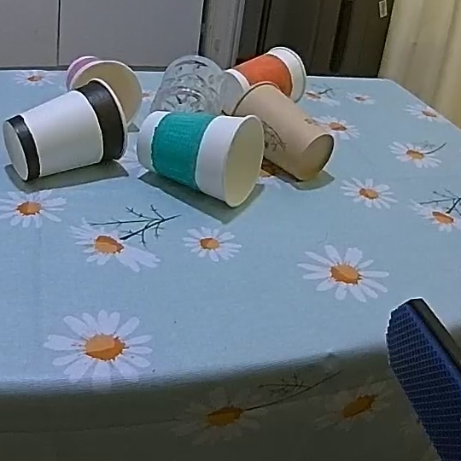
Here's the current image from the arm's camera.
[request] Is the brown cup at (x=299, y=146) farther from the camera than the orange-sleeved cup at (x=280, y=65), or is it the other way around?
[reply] orange-sleeved cup
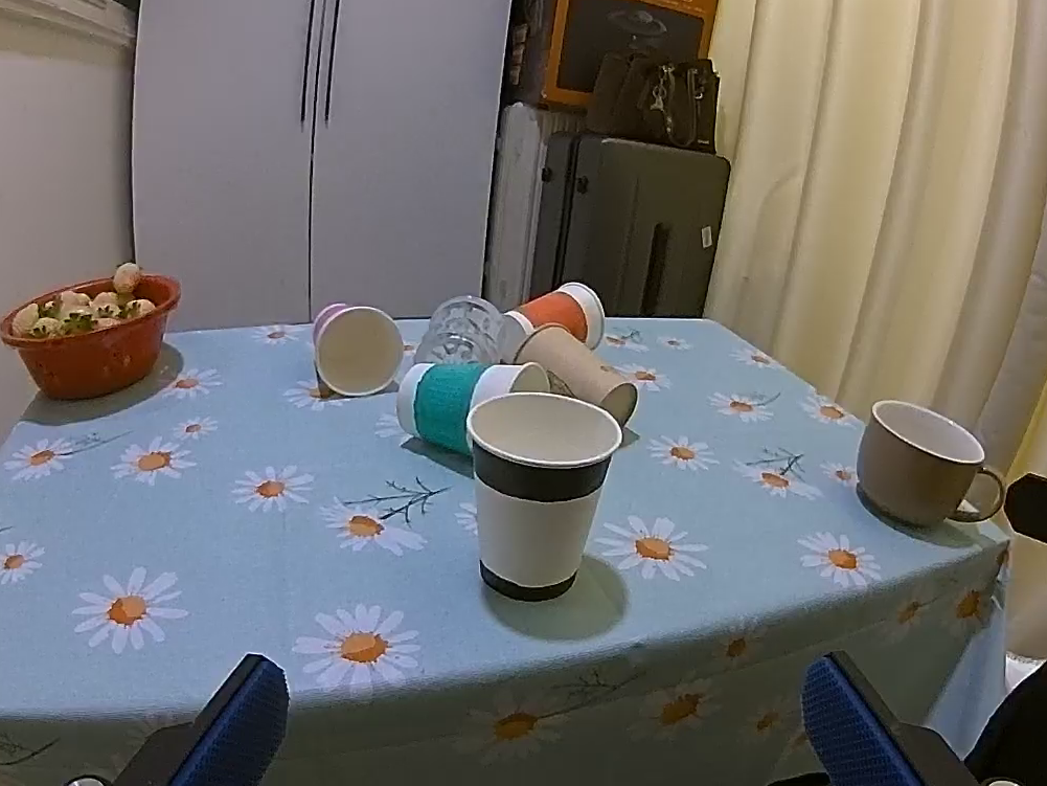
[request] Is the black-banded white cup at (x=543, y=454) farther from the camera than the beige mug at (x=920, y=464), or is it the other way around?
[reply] beige mug
